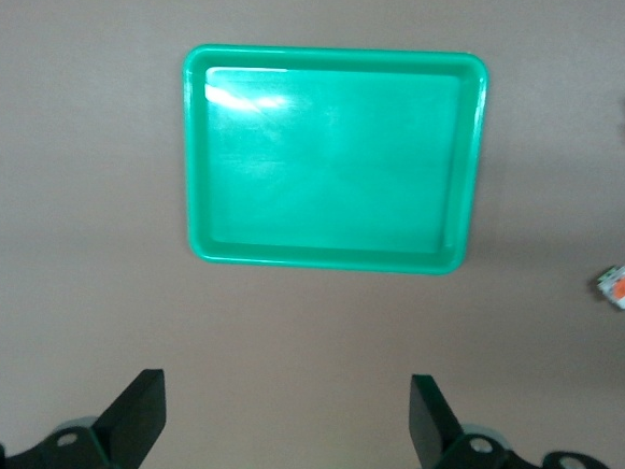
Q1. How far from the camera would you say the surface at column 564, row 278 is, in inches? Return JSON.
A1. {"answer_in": 20.9}

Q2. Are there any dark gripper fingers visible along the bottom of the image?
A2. Yes, two dark gripper fingers are visible there.

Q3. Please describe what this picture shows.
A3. An empty green rectangular tray with rounded corners rests on a plain greyish-beige surface, with two dark gripper fingers at the bottom of the view and a small white and orange object partly visible at the right edge.

